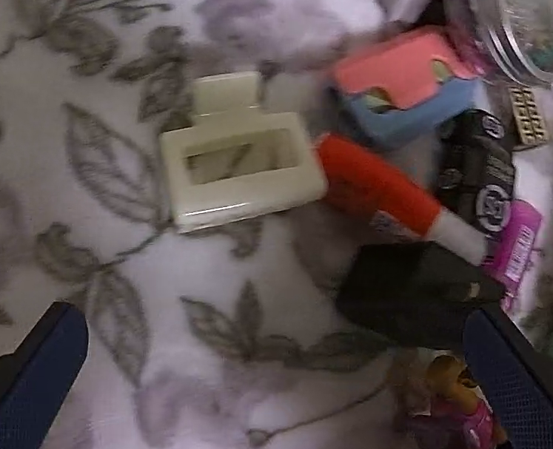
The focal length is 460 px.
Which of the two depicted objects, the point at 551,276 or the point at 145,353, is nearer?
the point at 145,353

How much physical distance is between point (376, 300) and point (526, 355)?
0.068 metres

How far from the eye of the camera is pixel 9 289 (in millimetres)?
151

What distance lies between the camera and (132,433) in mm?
154

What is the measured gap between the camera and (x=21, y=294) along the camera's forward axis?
15.1cm

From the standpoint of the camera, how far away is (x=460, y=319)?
132mm

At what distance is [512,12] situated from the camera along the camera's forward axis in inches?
6.20

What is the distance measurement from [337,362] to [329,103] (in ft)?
0.351

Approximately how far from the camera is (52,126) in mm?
162

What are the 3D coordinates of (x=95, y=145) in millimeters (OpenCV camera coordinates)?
(-71, -30, 165)

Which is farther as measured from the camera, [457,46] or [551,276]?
[551,276]

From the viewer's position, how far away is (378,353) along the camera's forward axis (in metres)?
0.179

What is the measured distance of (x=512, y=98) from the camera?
19.5 cm

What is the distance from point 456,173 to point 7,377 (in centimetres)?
17.5

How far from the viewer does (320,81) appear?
0.188 metres

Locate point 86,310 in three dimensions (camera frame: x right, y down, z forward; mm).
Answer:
(-70, 33, 157)

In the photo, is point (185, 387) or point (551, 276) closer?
point (185, 387)

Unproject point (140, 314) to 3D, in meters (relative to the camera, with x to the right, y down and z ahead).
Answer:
(-0.050, 0.034, 0.161)

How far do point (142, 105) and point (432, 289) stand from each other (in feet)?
0.417

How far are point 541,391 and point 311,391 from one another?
0.356 feet

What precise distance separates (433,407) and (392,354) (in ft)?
0.099

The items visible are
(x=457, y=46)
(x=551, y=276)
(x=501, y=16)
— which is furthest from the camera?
(x=551, y=276)

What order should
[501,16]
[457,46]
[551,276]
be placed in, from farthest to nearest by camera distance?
[551,276] > [457,46] > [501,16]
